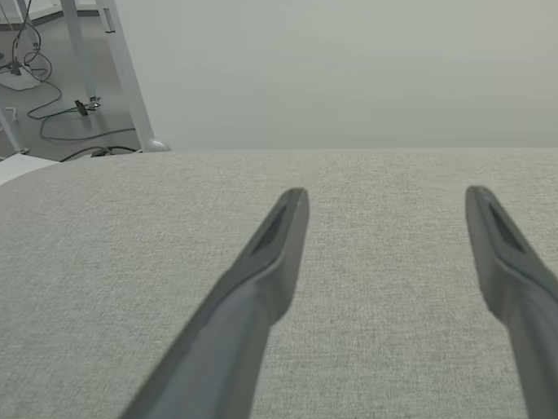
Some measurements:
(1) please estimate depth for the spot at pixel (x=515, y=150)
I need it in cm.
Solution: 37.9 cm
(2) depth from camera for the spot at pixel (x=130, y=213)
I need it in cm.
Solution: 34.9 cm
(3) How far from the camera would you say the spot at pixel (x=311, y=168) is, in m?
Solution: 0.379 m
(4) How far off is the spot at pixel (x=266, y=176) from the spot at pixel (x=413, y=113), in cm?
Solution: 33.4 cm
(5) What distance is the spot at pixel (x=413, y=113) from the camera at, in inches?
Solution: 23.4 in
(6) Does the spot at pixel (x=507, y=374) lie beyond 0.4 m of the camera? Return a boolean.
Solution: false
